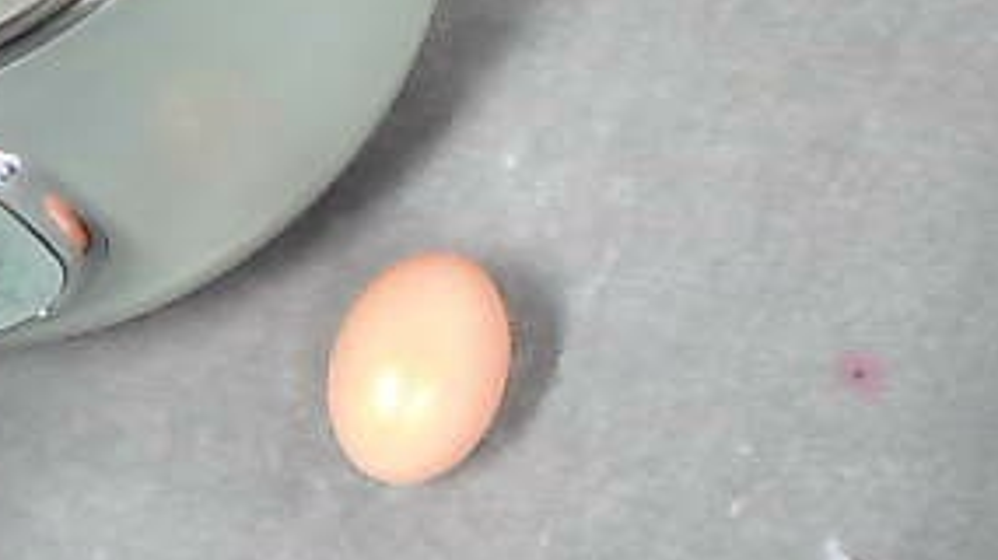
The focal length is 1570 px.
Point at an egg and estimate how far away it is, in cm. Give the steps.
Pixel: (418, 369)
Opposite edges: (420, 257), (420, 484)
Size in the image = 484 - 257 = 227 px
Real size ≈ 5.5 cm
Distance from the camera = focal length · real size / size in the image = 1570 · 5.5 / 227 = 38.0 cm
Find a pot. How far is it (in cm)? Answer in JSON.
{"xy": [215, 124], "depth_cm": 36.1}
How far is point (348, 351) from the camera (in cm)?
38.1
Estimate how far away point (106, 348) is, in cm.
43.8
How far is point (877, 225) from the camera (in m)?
0.394
